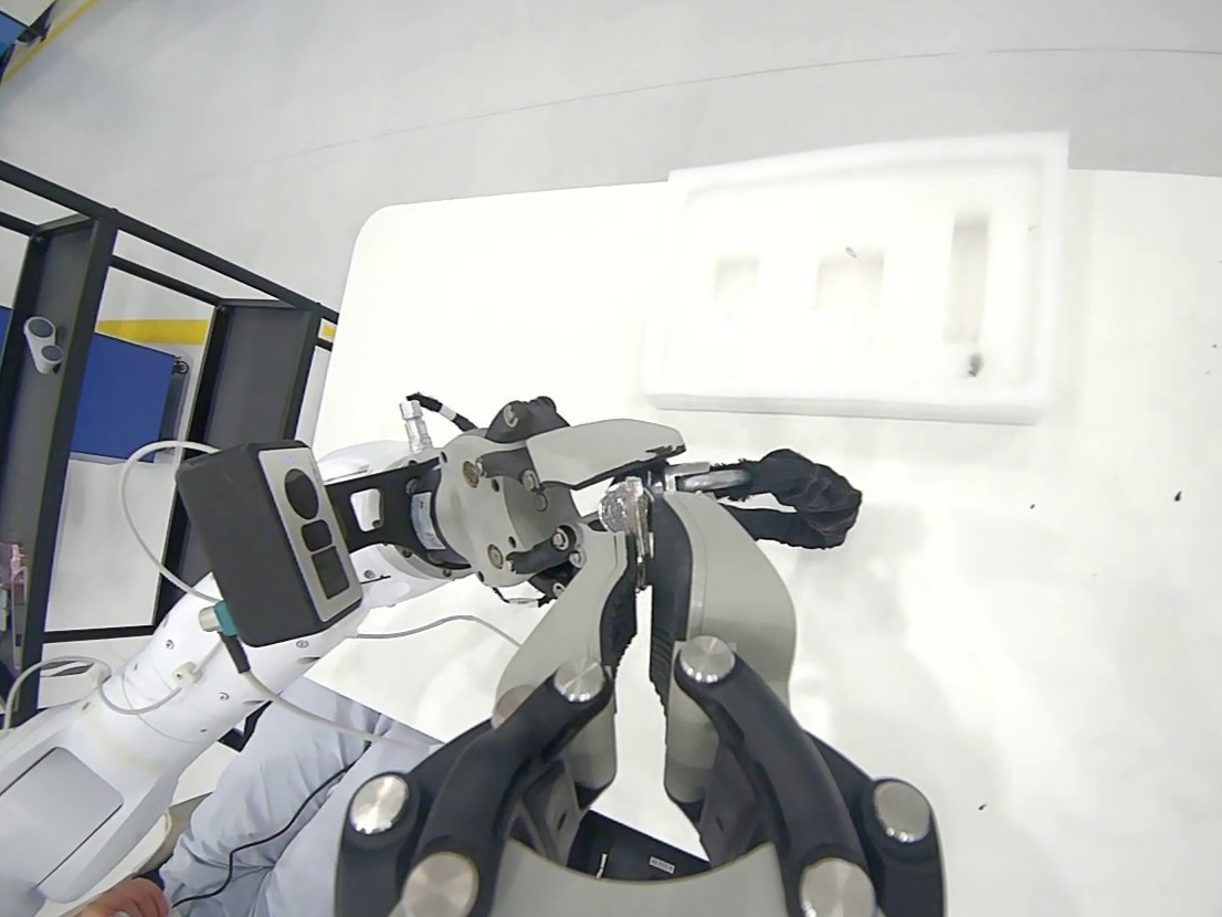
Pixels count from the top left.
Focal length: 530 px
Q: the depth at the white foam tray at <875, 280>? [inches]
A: Estimated at 15.7in.
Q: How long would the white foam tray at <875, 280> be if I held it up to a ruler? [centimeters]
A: Around 29.6cm long.
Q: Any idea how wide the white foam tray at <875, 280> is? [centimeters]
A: 21.1cm or so.
